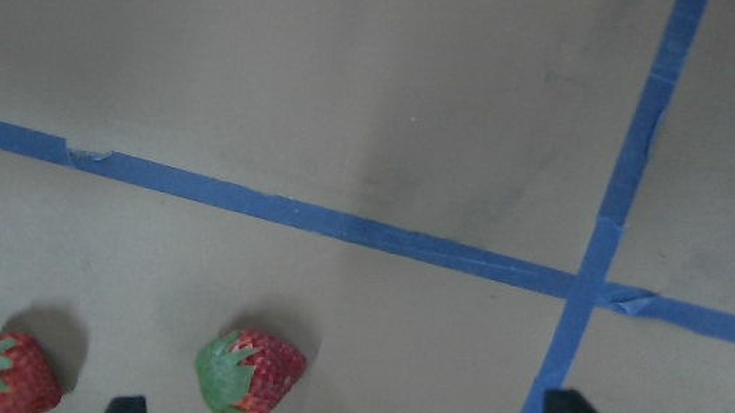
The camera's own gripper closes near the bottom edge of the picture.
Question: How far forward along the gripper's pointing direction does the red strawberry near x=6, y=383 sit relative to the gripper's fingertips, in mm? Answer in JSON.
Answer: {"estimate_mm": 52}

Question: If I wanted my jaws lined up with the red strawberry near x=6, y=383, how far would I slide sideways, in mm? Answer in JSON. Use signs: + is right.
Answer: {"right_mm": -108}

